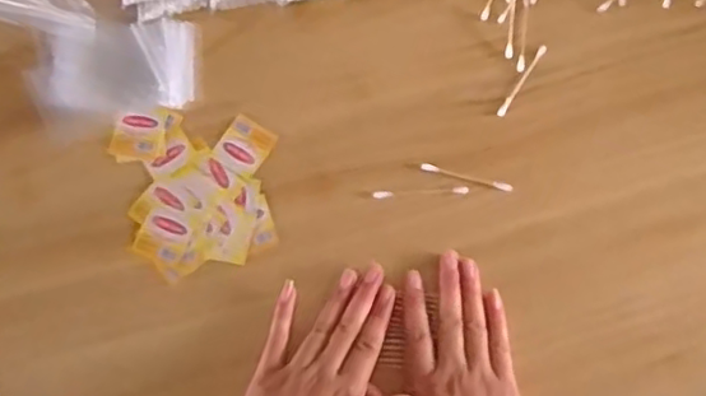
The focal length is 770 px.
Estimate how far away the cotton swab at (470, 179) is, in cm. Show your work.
Edges: (418, 167), (513, 190)
Physical size ≈ 7.6 cm
Size in the image = √((513 − 418)² + (190 − 167)²) = 98 px
Depth = focal length × physical size / size in the image = 770 × 7.6 / 98 = 59.7 cm
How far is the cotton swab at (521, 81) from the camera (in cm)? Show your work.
Edges: (545, 45), (498, 117)
Physical size ≈ 7.0 cm
Size in the image = √((545 − 498)² + (117 − 45)²) = 86 px
Depth = focal length × physical size / size in the image = 770 × 7.0 / 86 = 62.7 cm
